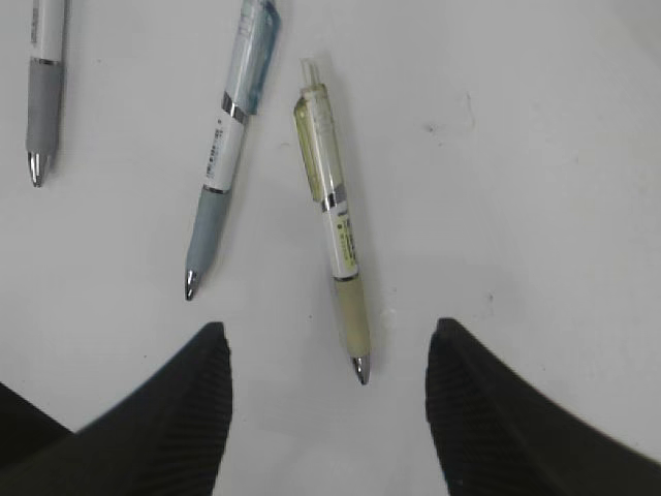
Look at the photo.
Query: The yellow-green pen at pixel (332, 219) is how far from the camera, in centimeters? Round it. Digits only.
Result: 22
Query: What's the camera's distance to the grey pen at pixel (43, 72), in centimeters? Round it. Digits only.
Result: 22
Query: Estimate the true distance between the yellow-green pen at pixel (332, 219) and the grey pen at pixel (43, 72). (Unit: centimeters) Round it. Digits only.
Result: 14
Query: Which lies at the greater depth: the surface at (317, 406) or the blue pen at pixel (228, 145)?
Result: surface at (317, 406)
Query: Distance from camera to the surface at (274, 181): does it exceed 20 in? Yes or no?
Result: no
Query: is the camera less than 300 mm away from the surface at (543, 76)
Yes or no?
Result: yes
